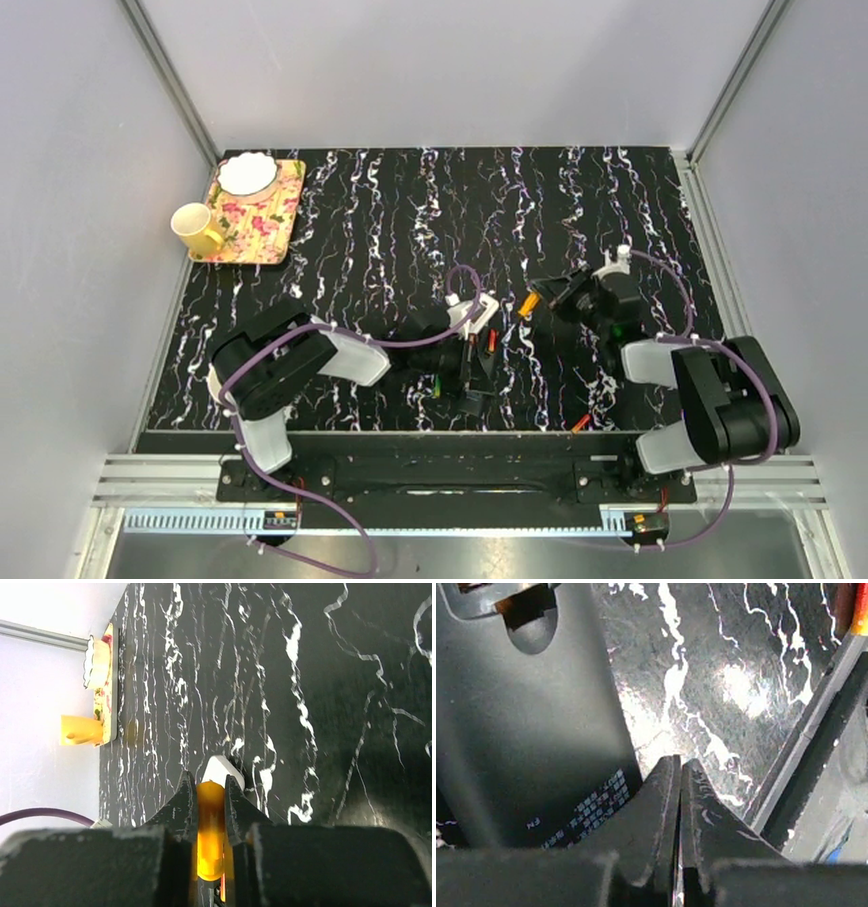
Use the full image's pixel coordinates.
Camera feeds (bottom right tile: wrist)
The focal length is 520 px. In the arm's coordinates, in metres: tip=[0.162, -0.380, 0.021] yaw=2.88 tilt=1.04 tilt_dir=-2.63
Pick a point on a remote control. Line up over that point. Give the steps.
Remote control: pixel (511, 712)
Spot straight below the gripper: (643, 759)
Error right in the picture ~ -0.055 m
Error up in the picture ~ 0.028 m
Picture right, in the arm's axes = (cos(yaw), sin(yaw)) = (cos(2.88), sin(2.88)) = (-0.966, 0.259)
Picture up, in the arm's axes = (-sin(yaw), cos(yaw)) = (-0.259, -0.966)
Move = error right * picture right + error up * picture up = -0.055 * (-0.966, 0.259) + 0.028 * (-0.259, -0.966) = (0.046, -0.041) m
Goal = tip + move = (0.162, -0.380) + (0.046, -0.041) = (0.208, -0.421) m
Length of the move = sqrt(0.046**2 + (-0.041)**2) = 0.062 m
Lined up already (within 0.02 m)? 0.062 >= 0.02, so no
